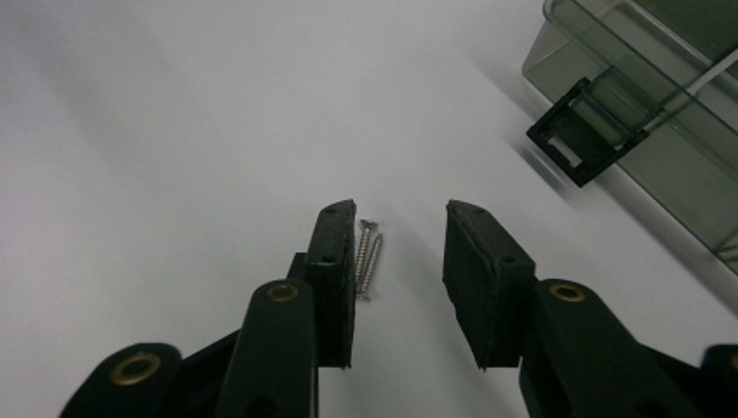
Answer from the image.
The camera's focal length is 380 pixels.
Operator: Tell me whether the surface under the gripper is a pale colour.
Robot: Yes, it is.
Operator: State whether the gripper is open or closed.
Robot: Open
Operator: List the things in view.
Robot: Two screws, a clear box with a black latch, gripper fingers, a pale surface
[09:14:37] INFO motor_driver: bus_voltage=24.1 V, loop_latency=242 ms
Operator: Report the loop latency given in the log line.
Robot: The loop latency is 242 ms.
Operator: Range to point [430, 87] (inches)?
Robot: 6.1 inches
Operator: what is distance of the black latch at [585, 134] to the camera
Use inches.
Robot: 4.9 inches
